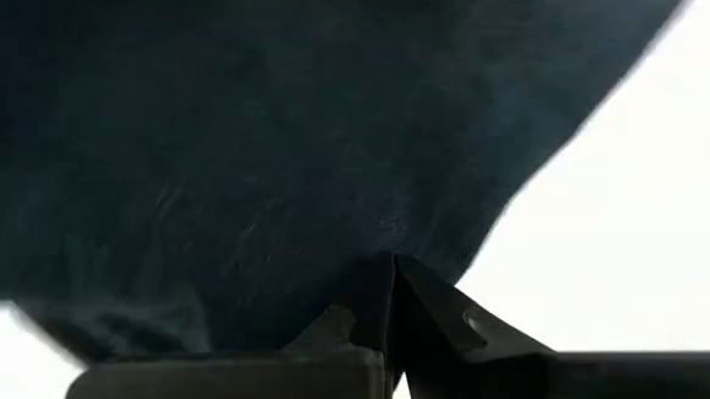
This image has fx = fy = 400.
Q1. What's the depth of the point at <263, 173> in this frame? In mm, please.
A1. 156 mm, roughly.

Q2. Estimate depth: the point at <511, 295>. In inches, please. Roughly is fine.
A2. That's 8 in.

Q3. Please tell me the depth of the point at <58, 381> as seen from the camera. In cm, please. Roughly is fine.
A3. Approximately 14 cm.

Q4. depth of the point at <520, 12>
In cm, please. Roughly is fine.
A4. About 18 cm from the camera.

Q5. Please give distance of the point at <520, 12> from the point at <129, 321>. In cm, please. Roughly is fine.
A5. They're about 20 cm apart.

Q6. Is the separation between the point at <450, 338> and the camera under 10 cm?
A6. Yes.

